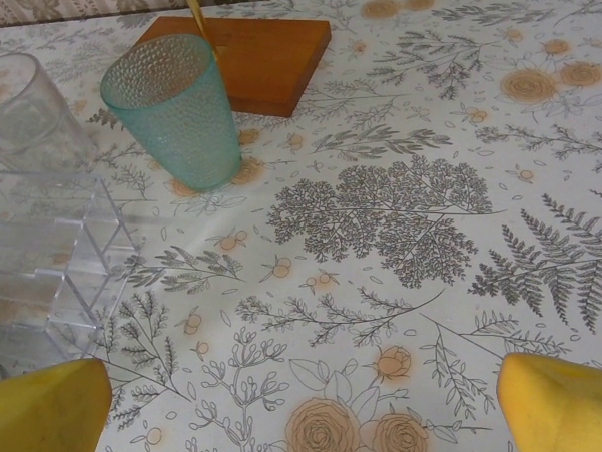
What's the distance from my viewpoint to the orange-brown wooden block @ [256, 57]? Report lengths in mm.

The orange-brown wooden block @ [256, 57] sits about 376 mm away.

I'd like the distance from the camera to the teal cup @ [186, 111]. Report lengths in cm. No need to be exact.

Roughly 24 cm.

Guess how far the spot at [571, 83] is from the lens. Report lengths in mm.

About 310 mm from the camera.

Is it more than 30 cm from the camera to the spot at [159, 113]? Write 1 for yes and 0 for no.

0

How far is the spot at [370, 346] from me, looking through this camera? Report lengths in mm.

Roughly 231 mm from the viewpoint.

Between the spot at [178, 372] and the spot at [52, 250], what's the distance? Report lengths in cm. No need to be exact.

About 16 cm.

